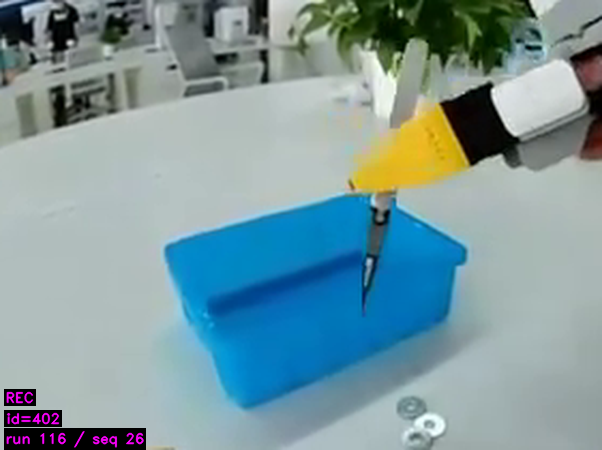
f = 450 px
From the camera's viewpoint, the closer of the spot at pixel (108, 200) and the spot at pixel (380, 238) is the spot at pixel (380, 238).
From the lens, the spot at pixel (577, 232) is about 392 mm away.
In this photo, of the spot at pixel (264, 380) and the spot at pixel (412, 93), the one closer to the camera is the spot at pixel (412, 93).
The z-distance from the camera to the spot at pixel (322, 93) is 1067 mm.
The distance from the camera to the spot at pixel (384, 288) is 249 mm.
